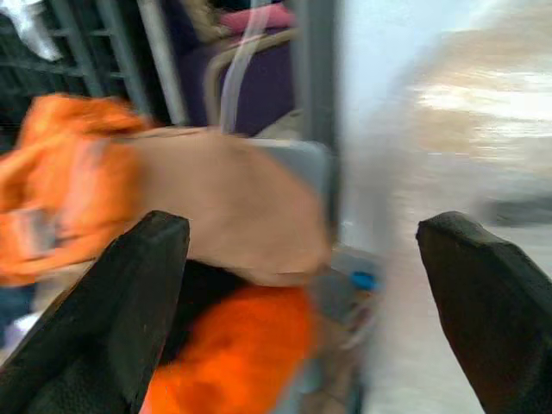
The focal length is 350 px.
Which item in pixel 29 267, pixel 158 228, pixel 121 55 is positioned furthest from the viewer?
pixel 121 55

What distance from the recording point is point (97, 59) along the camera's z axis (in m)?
1.196

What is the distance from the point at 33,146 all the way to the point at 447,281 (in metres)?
0.346

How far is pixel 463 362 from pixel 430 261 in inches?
1.02

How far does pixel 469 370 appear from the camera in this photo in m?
0.080

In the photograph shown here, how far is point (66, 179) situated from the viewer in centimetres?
27.3

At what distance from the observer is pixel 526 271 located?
0.220 ft

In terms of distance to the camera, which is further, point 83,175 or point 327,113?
point 327,113

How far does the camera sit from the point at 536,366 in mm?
61

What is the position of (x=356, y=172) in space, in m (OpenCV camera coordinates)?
(0.208, -0.077, 0.901)

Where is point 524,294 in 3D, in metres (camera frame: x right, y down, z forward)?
(0.045, 0.016, 0.063)

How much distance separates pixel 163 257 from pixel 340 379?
0.918 m

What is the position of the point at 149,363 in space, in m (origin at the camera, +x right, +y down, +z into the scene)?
(-0.027, 0.035, 0.075)

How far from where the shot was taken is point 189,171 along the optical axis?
12.54 inches

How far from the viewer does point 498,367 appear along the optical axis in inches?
2.79

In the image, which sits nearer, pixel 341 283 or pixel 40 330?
pixel 40 330

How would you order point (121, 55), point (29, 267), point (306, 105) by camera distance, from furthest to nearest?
point (121, 55) → point (306, 105) → point (29, 267)

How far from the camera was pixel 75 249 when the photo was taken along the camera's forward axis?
252mm

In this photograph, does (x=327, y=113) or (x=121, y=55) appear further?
(x=121, y=55)

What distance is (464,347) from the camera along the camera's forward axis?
8.2 centimetres

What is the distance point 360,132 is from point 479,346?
818 millimetres

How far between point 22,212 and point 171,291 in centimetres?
24.2

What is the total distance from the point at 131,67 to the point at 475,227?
1286 mm
